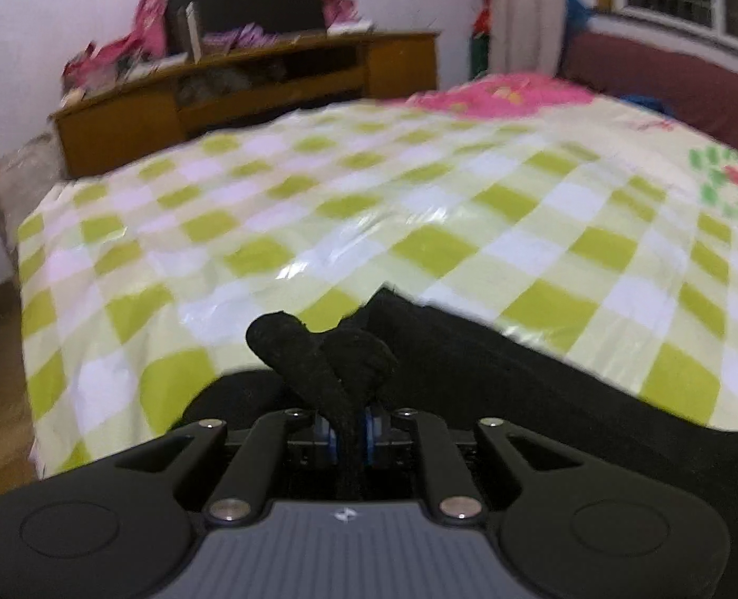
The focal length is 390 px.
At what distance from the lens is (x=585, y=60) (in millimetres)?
1473

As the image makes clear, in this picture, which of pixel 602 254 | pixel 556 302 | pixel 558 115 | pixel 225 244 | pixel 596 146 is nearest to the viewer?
pixel 556 302

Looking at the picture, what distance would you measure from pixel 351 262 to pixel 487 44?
2133 millimetres

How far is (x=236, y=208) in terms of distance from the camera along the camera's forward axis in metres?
0.392

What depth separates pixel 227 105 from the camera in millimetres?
915

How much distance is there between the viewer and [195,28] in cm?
78.7

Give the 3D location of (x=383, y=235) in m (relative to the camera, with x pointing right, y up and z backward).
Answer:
(0.012, 0.053, -0.323)

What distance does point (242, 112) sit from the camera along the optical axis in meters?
0.948

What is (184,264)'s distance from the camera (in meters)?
0.312

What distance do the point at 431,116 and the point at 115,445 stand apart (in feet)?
2.135

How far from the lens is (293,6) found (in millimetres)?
1095

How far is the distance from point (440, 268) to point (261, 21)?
1.254 metres

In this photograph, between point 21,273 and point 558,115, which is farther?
point 558,115

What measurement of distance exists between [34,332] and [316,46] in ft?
3.684

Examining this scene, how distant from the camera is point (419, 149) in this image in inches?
18.70

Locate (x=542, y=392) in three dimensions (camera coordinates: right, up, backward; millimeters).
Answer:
(80, -42, -163)

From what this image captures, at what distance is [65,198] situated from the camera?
17.47 inches

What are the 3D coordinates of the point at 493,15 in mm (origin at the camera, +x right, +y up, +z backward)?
(692, 1507, -1612)

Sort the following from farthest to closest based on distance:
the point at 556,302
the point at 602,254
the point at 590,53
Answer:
the point at 590,53 → the point at 602,254 → the point at 556,302

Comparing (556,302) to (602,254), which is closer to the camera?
(556,302)

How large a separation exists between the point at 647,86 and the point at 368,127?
164.8cm

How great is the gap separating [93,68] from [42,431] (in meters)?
1.146

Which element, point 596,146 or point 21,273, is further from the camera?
point 596,146
